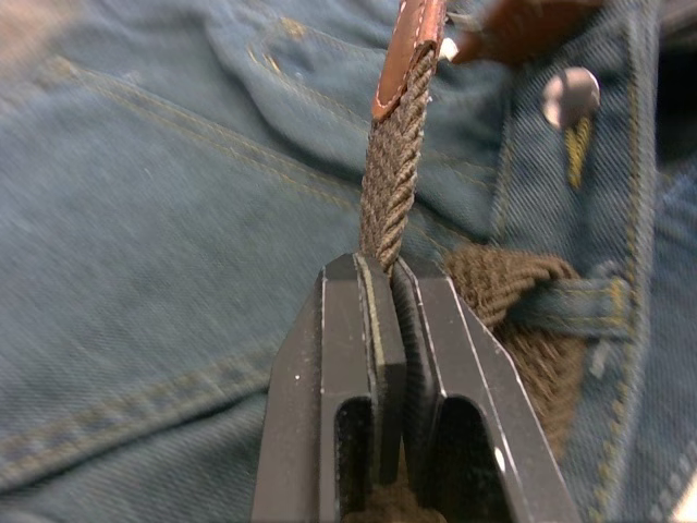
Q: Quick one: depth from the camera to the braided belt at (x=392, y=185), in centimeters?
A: The camera is 8.7 centimeters from the braided belt at (x=392, y=185).
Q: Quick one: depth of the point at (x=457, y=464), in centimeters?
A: The camera is 5.8 centimeters from the point at (x=457, y=464).
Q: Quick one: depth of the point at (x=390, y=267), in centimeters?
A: The camera is 8.3 centimeters from the point at (x=390, y=267).
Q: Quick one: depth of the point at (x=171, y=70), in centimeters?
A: The camera is 19.5 centimeters from the point at (x=171, y=70).
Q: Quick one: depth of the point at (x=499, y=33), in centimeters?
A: The camera is 13.9 centimeters from the point at (x=499, y=33).
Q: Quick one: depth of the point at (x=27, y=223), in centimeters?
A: The camera is 15.1 centimeters from the point at (x=27, y=223).
